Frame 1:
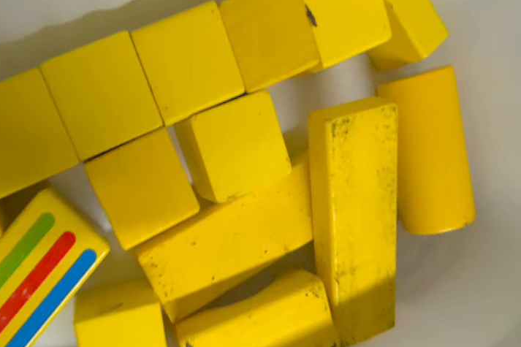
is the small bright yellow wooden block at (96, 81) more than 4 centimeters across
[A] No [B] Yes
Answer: A
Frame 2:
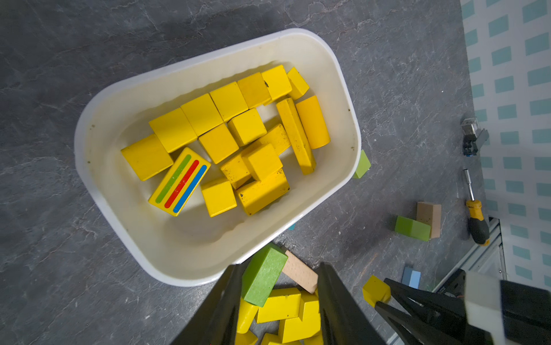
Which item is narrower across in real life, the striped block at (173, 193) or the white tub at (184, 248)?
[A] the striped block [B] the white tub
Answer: A
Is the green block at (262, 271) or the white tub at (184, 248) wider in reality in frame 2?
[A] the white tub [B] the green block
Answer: A
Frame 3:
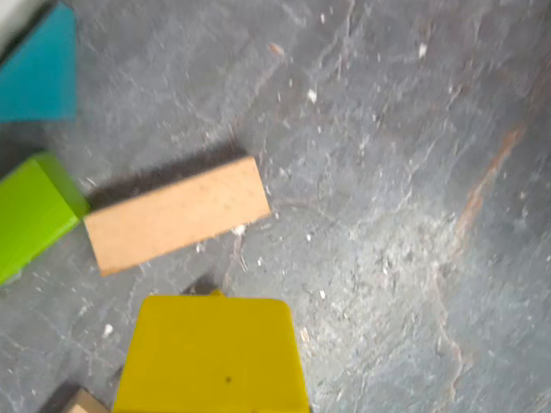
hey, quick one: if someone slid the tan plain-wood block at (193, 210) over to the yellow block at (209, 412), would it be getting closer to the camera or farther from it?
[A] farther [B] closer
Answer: B
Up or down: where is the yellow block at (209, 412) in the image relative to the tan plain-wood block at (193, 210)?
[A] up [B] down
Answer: B
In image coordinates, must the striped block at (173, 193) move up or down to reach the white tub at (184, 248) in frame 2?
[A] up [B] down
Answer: B
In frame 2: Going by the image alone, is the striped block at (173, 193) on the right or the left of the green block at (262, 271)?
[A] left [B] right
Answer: A
